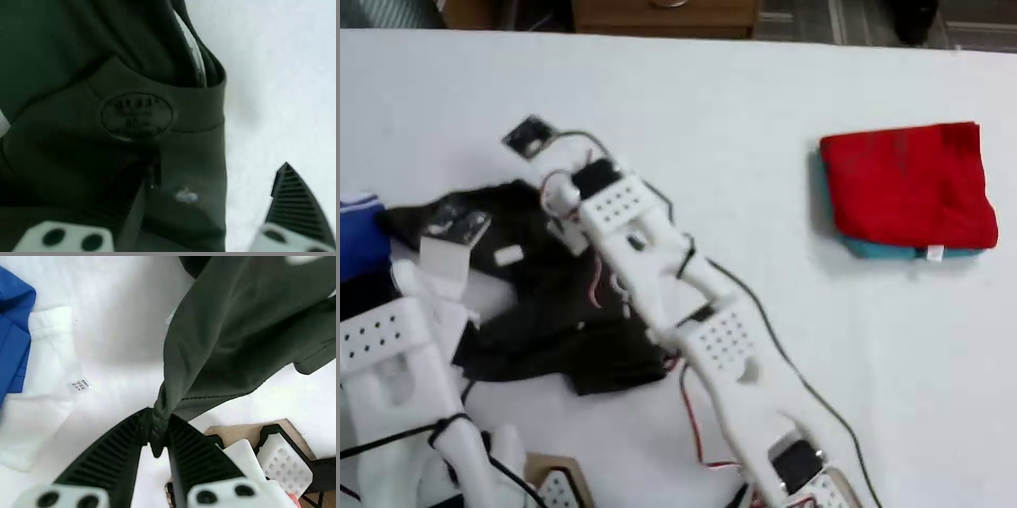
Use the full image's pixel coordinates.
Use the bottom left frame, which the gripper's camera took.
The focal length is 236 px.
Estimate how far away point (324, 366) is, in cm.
18.6
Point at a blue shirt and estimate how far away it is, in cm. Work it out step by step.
Location: (13, 314)
Edges: (18, 277), (18, 392)
Size in the image = 392 - 277 = 115 px
True size: about 7.6 cm
Depth = focal length * true size / size in the image = 236 * 7.6 / 115 = 15.6 cm
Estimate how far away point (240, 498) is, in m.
0.071
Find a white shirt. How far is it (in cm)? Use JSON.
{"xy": [44, 382], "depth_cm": 17.1}
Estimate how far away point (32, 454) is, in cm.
19.0
